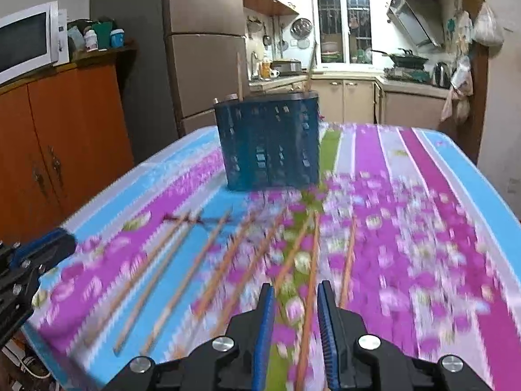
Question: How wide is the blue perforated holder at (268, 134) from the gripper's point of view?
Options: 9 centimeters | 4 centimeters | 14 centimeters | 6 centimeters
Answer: 14 centimeters

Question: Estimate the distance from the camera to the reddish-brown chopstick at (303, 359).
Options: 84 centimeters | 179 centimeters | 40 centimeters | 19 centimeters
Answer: 19 centimeters

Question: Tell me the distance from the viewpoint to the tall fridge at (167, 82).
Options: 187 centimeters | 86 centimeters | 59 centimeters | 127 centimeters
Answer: 86 centimeters

